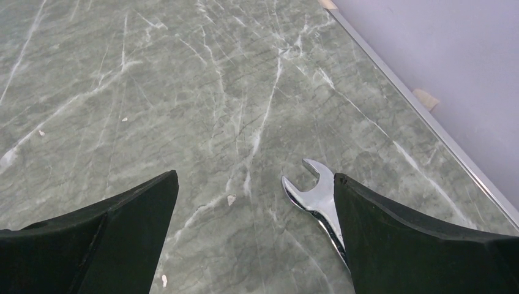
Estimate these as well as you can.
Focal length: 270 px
Query: how far away is the wrench at <314, 201> from the camera in this shot
Result: approximately 8.3 inches
Query: To get my fingers lined up with the wrench at <314, 201>, which way and how far do I move sideways?
Result: right 1.8 inches
